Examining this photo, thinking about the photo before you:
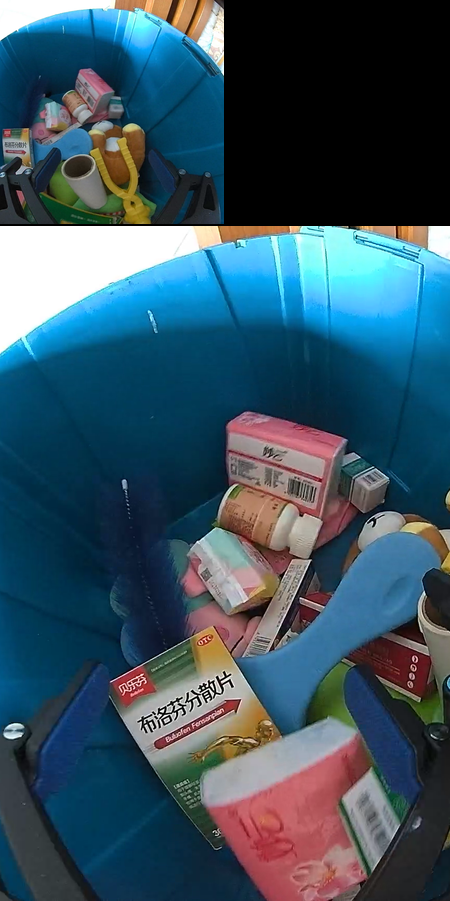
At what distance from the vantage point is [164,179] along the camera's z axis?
0.066 meters

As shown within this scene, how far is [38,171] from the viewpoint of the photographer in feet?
0.184

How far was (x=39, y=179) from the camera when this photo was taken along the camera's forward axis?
0.052 metres

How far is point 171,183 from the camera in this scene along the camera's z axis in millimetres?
56
